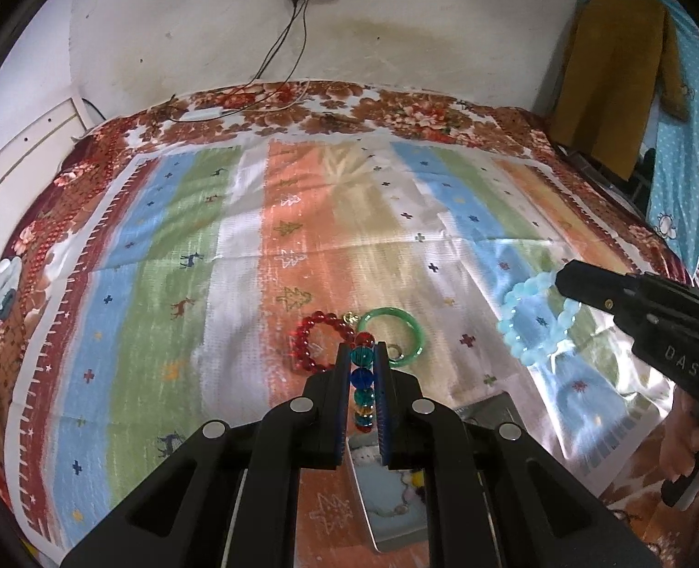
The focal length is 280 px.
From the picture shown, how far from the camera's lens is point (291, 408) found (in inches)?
2.93

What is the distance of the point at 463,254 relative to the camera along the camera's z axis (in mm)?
410

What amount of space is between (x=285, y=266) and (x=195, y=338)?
0.148 meters

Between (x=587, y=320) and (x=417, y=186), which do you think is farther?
(x=417, y=186)

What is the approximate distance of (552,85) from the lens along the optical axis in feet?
2.834

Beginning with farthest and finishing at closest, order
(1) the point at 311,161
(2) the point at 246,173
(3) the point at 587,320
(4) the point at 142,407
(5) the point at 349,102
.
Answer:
1. (5) the point at 349,102
2. (1) the point at 311,161
3. (2) the point at 246,173
4. (3) the point at 587,320
5. (4) the point at 142,407

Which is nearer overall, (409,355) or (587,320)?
(409,355)

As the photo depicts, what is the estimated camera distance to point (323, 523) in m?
0.168

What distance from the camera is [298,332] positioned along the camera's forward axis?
0.297 m

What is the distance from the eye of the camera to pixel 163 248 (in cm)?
35.5

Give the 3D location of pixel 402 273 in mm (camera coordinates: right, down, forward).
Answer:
(70, -14, 371)

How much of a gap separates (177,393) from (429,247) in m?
0.378

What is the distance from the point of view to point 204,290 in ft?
1.043

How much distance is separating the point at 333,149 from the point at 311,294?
0.423m

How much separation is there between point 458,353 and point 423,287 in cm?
10.0

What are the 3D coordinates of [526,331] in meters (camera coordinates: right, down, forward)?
(0.238, 0.064, 0.324)

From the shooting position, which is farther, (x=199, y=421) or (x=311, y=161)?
(x=311, y=161)

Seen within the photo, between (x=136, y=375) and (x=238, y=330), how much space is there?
5.30 inches

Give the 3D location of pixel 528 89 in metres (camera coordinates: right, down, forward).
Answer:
(0.839, -0.930, 0.901)

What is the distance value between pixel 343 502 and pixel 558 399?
0.273 metres

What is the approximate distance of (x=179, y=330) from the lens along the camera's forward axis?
277 millimetres

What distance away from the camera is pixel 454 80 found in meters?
0.882

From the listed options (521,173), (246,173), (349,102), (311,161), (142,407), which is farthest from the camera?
(349,102)
